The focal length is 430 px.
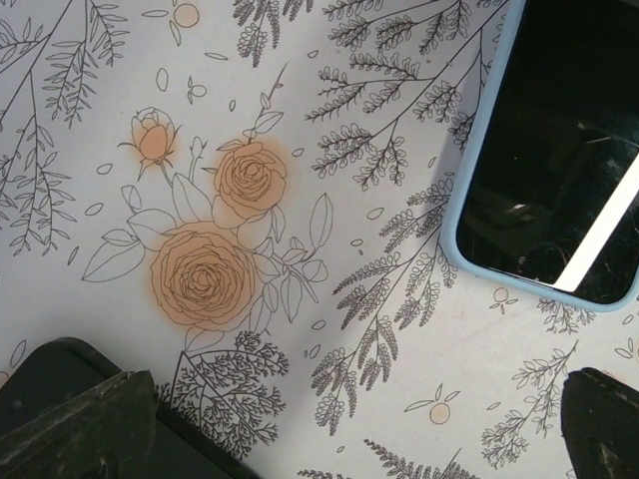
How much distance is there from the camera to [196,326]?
0.545ft

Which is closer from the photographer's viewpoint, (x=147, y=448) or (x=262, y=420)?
(x=147, y=448)

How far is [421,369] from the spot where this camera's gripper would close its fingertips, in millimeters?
78

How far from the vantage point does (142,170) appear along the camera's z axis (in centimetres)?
16.5

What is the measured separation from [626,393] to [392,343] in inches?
3.82

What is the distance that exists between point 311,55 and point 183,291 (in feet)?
0.332

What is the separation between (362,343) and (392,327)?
1.3 centimetres

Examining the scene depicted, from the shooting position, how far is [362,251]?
0.539ft

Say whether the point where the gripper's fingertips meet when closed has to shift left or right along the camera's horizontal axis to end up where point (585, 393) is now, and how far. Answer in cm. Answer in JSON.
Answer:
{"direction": "right", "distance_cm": 4.4}

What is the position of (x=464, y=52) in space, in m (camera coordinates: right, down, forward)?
(0.056, -0.072, 0.162)

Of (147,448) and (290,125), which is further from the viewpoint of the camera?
(290,125)

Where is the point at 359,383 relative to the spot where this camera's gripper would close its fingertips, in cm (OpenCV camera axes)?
(0.7, 2.1, 7.0)

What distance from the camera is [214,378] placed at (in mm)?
166

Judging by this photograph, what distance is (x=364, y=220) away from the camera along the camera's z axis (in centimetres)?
16.4

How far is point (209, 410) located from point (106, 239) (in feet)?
0.247

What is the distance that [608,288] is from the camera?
152 millimetres

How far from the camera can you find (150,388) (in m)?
0.099

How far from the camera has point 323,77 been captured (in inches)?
6.43

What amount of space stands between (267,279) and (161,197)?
1.97 inches

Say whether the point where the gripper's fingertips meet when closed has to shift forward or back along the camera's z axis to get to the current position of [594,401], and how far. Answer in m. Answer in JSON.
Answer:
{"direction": "back", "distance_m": 0.017}

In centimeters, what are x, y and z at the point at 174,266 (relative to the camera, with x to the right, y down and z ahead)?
(-5.4, 1.0, 16.6)

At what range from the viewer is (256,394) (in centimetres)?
16.6

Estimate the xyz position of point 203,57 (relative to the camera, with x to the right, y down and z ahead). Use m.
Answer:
(-0.043, -0.068, 0.164)

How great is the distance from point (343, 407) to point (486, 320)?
0.212 ft
